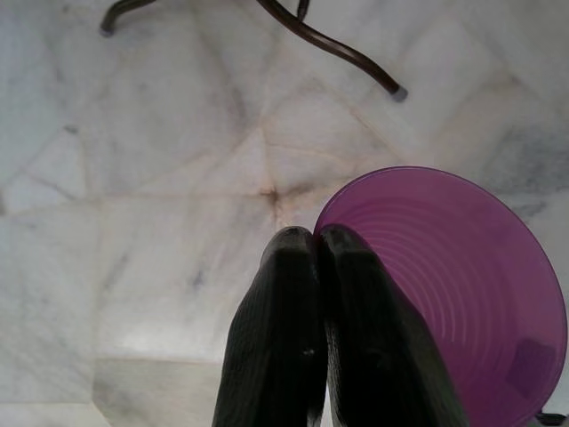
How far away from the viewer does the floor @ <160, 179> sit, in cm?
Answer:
74.3 cm
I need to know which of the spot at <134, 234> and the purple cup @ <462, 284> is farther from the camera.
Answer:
the spot at <134, 234>
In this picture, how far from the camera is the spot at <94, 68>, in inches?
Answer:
31.8 in
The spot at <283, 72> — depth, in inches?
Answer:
28.7 in
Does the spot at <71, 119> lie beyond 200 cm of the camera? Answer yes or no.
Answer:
no
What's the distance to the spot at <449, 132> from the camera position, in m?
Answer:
0.672 m
